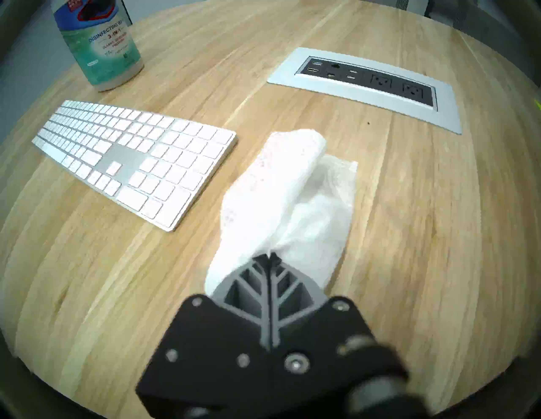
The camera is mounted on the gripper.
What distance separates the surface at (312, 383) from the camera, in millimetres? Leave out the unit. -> 41
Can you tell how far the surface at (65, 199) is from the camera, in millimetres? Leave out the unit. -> 197
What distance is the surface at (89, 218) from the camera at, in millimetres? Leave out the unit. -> 180
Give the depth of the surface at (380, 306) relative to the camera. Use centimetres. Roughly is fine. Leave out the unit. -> 12
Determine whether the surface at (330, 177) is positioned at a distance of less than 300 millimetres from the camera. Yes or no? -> yes
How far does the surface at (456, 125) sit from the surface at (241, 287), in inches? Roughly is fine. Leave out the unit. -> 11
